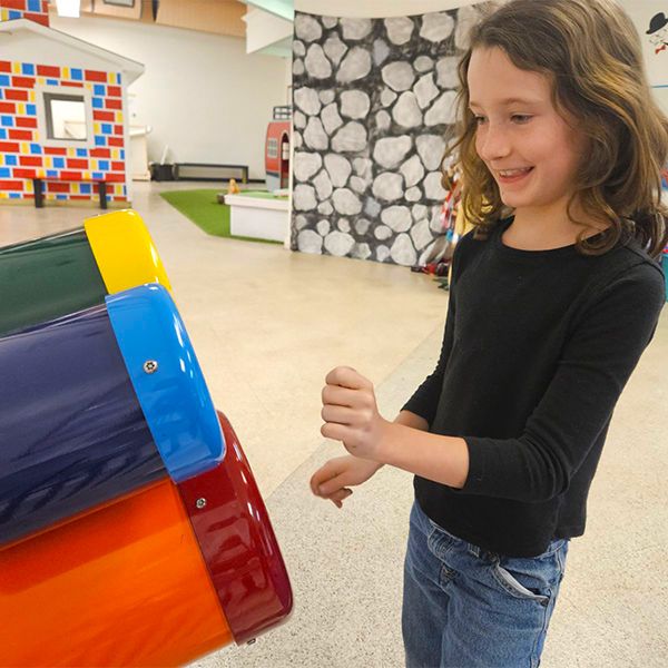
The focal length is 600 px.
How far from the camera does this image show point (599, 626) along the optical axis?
49.0 inches

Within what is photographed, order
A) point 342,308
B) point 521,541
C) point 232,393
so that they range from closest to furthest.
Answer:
point 521,541, point 232,393, point 342,308

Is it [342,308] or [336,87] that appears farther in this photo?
[336,87]

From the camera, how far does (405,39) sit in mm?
3980

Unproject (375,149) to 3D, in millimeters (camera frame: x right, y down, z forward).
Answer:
(297, -1312, 4301)

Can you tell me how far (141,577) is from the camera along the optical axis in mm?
505

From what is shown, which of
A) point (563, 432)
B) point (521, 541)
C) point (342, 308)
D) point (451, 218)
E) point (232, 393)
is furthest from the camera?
point (451, 218)

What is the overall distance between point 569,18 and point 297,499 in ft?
4.21

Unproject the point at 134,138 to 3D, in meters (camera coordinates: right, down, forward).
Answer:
(-3.48, -3.40, 10.52)

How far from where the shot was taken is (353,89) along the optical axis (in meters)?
4.23

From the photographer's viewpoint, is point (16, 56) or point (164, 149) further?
point (164, 149)

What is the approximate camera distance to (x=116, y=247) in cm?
66

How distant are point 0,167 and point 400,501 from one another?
21.4 ft

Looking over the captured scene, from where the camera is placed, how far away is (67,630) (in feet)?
1.59

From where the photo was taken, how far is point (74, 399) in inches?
16.5

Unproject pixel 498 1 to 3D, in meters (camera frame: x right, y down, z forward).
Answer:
(0.21, -0.42, 0.76)

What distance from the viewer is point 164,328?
1.40 ft

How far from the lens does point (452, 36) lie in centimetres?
375

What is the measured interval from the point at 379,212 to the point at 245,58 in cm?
879

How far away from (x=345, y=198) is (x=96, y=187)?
12.0ft

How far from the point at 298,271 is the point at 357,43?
1.61 metres

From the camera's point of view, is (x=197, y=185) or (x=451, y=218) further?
(x=197, y=185)

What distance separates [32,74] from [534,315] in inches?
279
